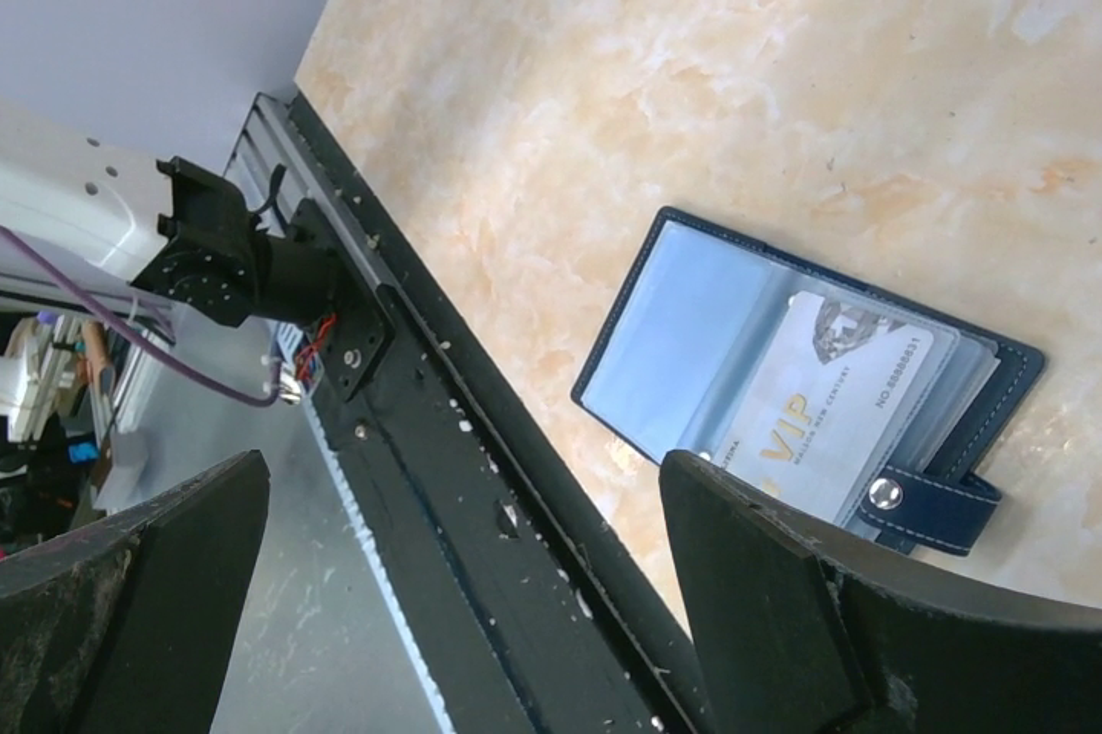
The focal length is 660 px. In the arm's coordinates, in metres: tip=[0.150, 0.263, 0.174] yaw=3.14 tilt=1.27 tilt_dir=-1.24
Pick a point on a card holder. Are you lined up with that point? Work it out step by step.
Card holder: pixel (684, 340)
Where the gripper would land if lowered straight down: (767, 497)
Offset right in the image ≈ -0.025 m
Offset up in the image ≈ 0.067 m
Image right, in the arm's axes = (cos(yaw), sin(yaw)) = (cos(3.14), sin(3.14)) = (-1.000, 0.002)
Image up, in the arm's axes = (-sin(yaw), cos(yaw)) = (-0.002, -1.000)
Move = offset right × image right + offset up × image up = -0.025 × (-1.000, 0.002) + 0.067 × (-0.002, -1.000) = (0.025, -0.067) m
New position = tip + move = (0.150, 0.263) + (0.025, -0.067) = (0.175, 0.196) m
Distance to move = √(0.025² + (-0.067)²) = 0.072 m
Lined up (within 0.02 m)? 0.072 ≥ 0.02, so no
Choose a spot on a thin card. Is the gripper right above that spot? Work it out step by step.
Thin card: pixel (847, 352)
Where the gripper would land if lowered straight down: (767, 497)
Offset right in the image ≈ 0.040 m
Offset up in the image ≈ 0.046 m
Image right, in the arm's axes = (cos(yaw), sin(yaw)) = (cos(3.14), sin(3.14)) = (-1.000, 0.002)
Image up, in the arm's axes = (-sin(yaw), cos(yaw)) = (-0.002, -1.000)
Move = offset right × image right + offset up × image up = 0.040 × (-1.000, 0.002) + 0.046 × (-0.002, -1.000) = (-0.040, -0.046) m
New position = tip + move = (0.150, 0.263) + (-0.040, -0.046) = (0.110, 0.217) m
Distance to move = √((-0.040)² + (-0.046)²) = 0.061 m
Lined up (within 0.02 m)? 0.061 ≥ 0.02, so no
